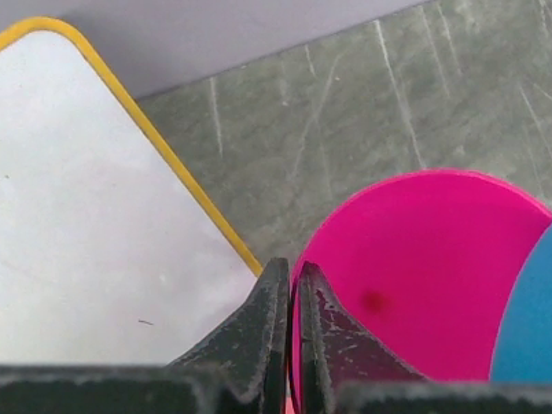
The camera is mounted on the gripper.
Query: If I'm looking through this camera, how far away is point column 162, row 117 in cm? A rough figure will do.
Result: 39 centimeters.
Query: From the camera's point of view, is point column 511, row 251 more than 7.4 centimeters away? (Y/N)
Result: Y.
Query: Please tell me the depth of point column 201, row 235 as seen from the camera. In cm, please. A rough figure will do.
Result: 30 centimeters.
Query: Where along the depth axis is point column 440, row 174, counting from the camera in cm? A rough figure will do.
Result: 14 centimeters.
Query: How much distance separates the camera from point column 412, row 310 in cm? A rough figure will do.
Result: 17 centimeters.
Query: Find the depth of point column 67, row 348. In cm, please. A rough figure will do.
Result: 27 centimeters.
